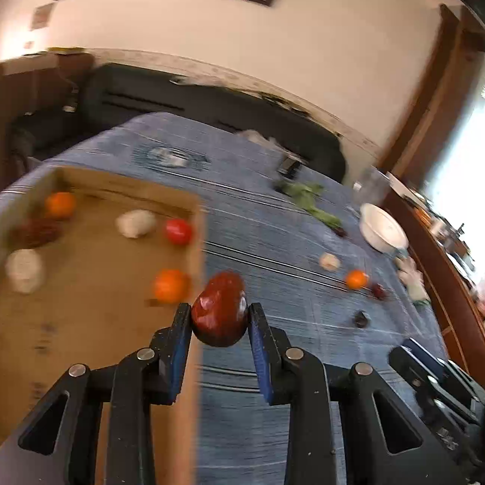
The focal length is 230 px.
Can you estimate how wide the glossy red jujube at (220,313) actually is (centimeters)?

2.6 centimetres

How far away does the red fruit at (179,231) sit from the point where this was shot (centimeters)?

24.4 centimetres

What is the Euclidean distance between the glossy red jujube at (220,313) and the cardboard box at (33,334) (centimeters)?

15.0 centimetres

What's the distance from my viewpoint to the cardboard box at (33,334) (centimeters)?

12.6 centimetres

